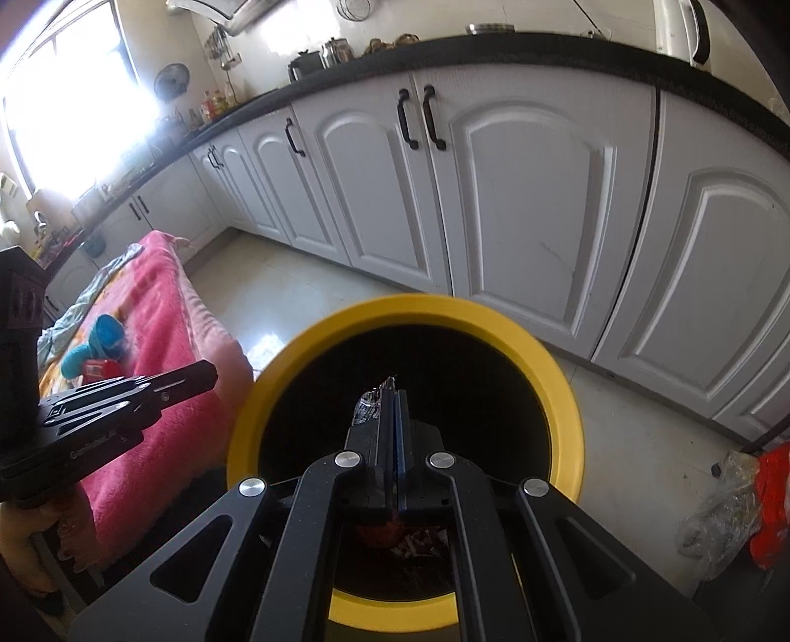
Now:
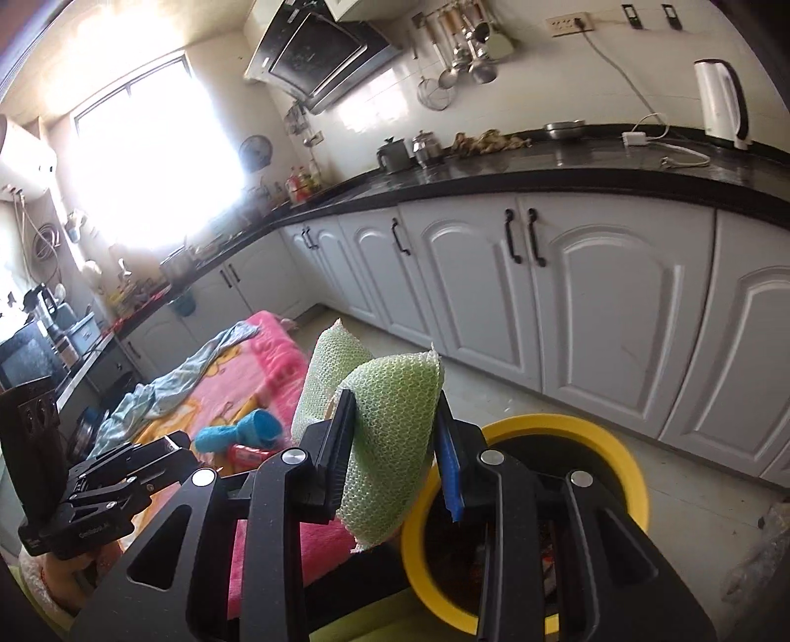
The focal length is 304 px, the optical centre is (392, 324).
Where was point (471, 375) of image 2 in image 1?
[378, 287]
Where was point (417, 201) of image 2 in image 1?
[309, 95]
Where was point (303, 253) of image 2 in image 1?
[211, 175]
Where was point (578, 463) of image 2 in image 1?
[473, 366]
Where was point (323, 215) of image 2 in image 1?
[224, 128]
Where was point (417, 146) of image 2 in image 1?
[327, 52]
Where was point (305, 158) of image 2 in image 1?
[222, 81]
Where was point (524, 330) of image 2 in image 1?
[426, 228]
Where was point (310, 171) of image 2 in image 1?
[225, 93]
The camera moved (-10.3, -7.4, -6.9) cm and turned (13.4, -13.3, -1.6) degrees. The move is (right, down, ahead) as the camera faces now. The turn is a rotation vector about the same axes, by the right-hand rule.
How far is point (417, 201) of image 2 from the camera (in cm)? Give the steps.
Match in image 1: (309, 95)
Lens distortion: too large to triangulate
Depth by eye ≈ 75.3 cm
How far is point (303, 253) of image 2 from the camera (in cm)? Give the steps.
Match in image 1: (211, 175)
Lens distortion: too large to triangulate
Depth by eye ≈ 171.4 cm
